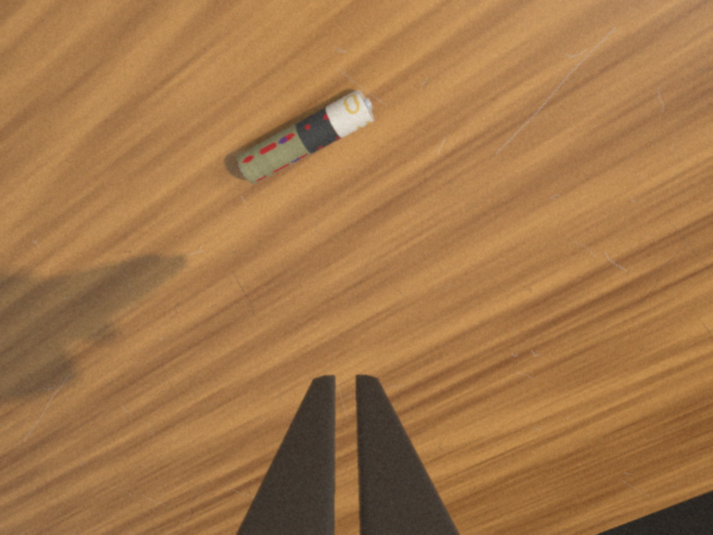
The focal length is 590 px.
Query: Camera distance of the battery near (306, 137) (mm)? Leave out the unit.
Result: 180
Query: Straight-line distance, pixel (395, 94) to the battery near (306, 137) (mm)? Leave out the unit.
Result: 31
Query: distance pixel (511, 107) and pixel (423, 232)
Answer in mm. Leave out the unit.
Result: 51
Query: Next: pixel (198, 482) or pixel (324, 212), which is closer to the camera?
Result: pixel (324, 212)
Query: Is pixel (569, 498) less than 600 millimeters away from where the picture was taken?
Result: yep
